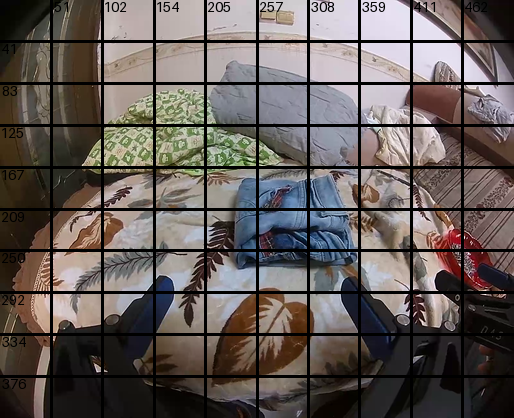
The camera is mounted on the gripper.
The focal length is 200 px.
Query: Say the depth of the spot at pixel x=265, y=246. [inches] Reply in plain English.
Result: Roughly 10.8 inches.
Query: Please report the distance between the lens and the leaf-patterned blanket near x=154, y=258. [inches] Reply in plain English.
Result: Looks like 11.8 inches.
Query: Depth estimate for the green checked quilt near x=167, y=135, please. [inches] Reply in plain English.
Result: I'd estimate 21.9 inches.
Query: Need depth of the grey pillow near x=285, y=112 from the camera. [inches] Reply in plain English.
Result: About 23.3 inches from the camera.
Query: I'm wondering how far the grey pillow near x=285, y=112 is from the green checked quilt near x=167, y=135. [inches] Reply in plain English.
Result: 15.9 inches or so.
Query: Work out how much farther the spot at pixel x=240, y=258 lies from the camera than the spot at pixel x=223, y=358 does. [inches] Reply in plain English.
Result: 3.7 inches behind.
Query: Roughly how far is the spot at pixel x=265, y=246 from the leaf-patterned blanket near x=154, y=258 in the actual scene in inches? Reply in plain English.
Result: Looks like 7.5 inches.
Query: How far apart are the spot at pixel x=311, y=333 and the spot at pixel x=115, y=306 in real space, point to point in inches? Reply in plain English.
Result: Around 11.3 inches.
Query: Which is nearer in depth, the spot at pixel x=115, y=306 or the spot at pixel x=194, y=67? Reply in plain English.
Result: The spot at pixel x=115, y=306 is nearer.
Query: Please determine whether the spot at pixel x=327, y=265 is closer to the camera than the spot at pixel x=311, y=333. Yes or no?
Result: No
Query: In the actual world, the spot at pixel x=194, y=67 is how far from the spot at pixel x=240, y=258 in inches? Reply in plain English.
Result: Roughly 40.1 inches in a straight line.
